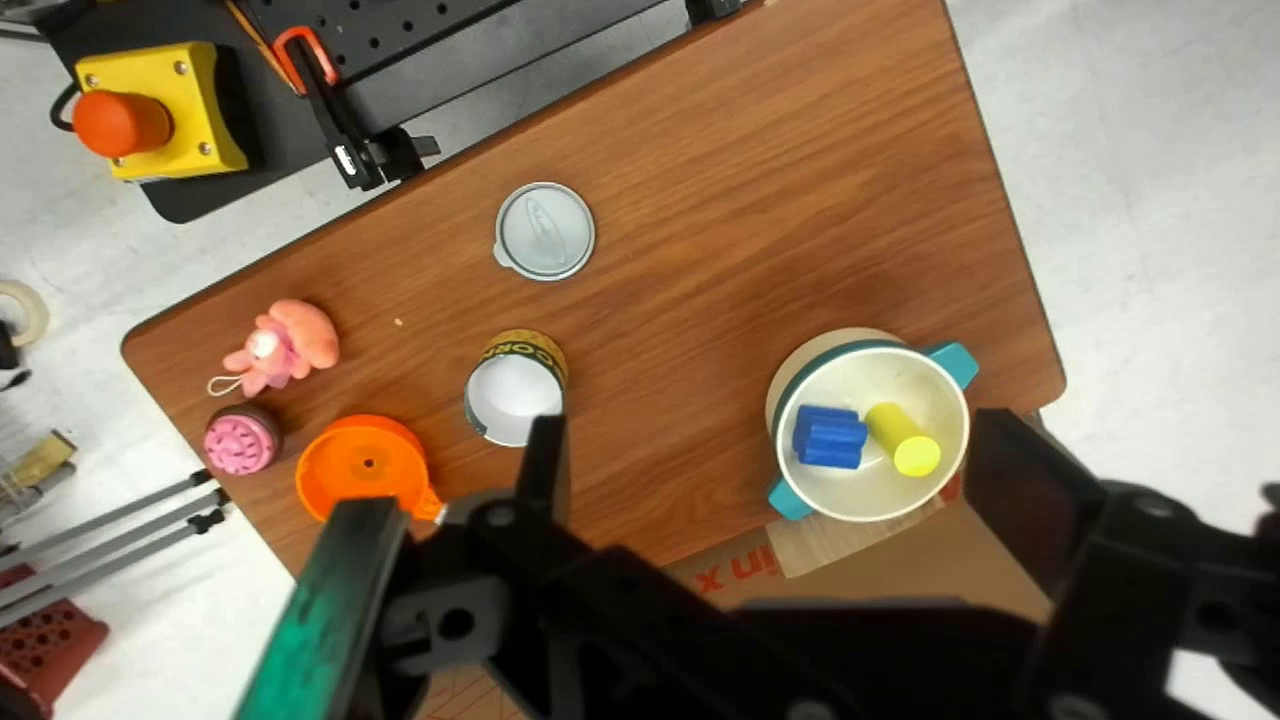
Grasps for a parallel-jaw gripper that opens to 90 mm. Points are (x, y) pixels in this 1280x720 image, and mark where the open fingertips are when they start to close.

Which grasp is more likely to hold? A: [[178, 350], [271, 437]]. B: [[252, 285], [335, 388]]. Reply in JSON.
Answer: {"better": "B", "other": "slips"}

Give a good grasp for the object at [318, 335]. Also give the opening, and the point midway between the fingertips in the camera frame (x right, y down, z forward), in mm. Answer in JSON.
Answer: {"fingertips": [[240, 295], [333, 389]], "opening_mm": 86, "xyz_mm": [-240, -11, 503]}

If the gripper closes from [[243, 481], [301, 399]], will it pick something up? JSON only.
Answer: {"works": true}

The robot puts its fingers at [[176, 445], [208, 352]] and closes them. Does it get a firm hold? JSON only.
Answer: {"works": false, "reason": "misses"}

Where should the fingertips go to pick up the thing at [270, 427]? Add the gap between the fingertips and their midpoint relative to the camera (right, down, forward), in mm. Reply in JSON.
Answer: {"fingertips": [[243, 476], [283, 389]], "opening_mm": 79, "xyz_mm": [-262, 52, 512]}

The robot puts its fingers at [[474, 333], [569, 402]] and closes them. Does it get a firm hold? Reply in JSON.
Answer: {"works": true}

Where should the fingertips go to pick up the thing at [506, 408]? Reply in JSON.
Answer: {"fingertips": [[461, 344], [549, 415]]}

